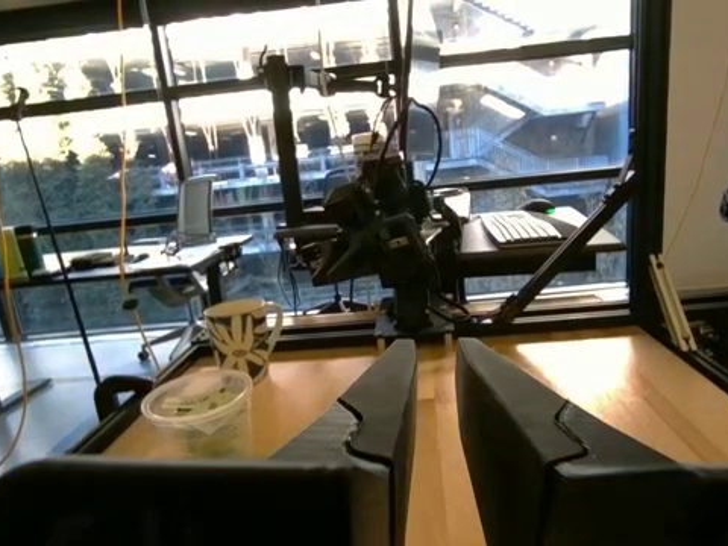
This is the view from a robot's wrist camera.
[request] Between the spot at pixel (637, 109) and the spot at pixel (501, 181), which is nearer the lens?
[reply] the spot at pixel (637, 109)
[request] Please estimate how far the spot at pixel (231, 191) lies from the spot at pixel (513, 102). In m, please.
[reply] 1.97 metres
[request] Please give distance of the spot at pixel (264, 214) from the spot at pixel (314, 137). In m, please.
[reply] 0.69 metres
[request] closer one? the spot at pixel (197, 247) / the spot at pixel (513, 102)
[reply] the spot at pixel (197, 247)
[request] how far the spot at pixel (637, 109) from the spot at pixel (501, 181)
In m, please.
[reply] 2.57 metres
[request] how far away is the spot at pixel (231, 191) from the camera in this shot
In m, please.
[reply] 3.41 metres
